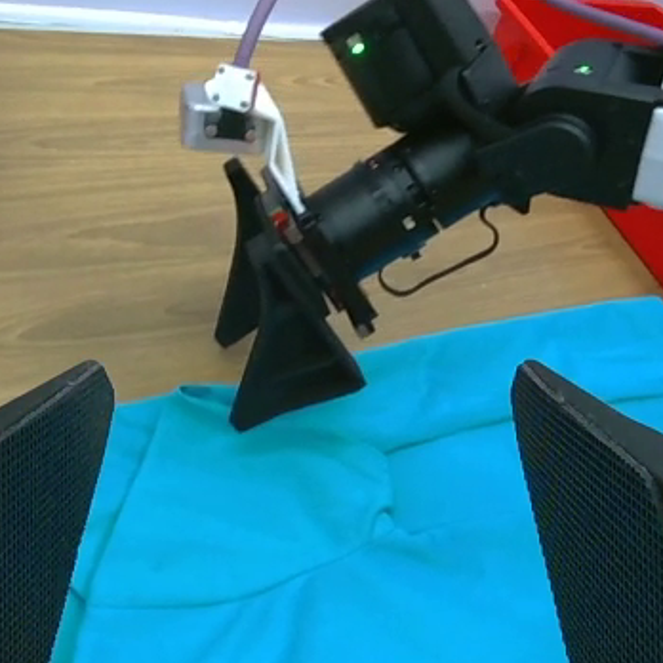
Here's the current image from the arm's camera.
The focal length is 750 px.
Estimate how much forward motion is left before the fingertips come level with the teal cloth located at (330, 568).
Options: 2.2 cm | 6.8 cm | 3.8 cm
6.8 cm
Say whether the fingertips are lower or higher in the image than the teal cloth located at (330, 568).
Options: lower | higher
higher
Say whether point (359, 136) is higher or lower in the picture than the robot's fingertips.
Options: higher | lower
higher
